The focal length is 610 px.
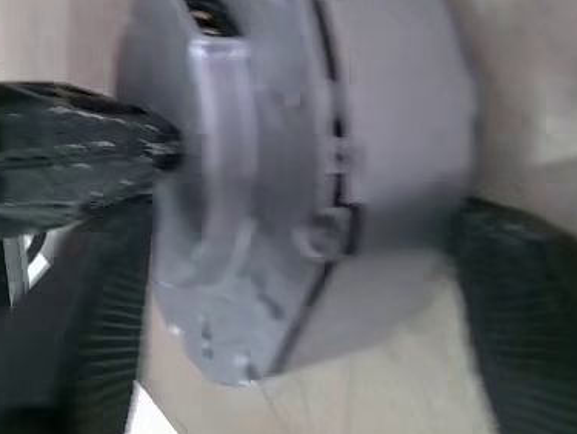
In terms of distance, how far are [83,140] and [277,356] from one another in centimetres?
5.2

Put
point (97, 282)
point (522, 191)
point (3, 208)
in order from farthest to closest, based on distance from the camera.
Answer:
point (3, 208), point (522, 191), point (97, 282)

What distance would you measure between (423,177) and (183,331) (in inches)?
2.55

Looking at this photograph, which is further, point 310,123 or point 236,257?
point 236,257

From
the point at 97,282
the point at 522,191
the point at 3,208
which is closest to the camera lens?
the point at 97,282

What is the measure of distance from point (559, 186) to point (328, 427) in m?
0.087

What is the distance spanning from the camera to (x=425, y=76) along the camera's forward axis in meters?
0.088

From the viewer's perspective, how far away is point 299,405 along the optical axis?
16.0 cm

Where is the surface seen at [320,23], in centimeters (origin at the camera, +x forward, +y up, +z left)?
(8.4, 2.7, -0.5)

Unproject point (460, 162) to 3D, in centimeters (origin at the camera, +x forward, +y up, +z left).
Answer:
(9.2, 0.8, -2.6)

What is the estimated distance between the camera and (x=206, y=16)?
0.328ft

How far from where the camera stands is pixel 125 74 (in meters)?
0.123

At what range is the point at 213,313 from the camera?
0.119 m

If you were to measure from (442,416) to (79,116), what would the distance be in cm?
8.6

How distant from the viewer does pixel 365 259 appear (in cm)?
9.0

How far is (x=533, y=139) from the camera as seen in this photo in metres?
0.091

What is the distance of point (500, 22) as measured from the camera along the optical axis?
0.299 feet

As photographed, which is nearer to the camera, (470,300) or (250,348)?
(470,300)

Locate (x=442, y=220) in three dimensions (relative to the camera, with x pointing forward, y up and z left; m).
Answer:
(0.093, 0.000, -0.023)

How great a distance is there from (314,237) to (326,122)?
1.7cm

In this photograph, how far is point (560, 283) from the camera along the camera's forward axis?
0.073 meters

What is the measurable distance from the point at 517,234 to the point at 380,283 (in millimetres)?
23

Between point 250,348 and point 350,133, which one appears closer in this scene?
point 350,133
